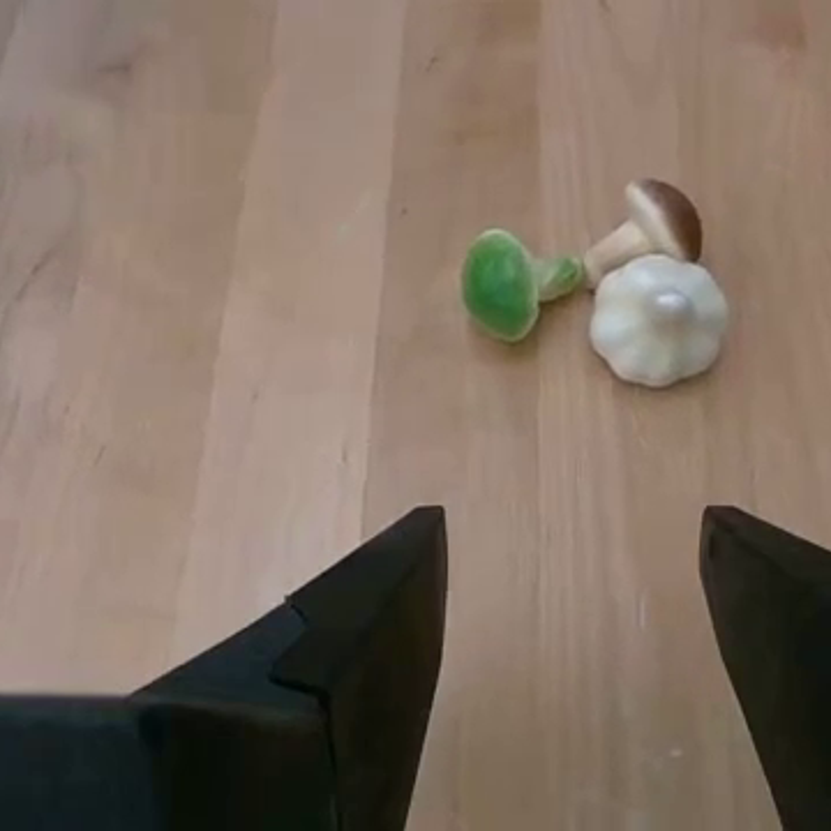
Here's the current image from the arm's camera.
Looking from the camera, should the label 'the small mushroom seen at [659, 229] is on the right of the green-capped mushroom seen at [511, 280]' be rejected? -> no
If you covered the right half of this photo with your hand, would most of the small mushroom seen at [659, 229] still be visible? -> no
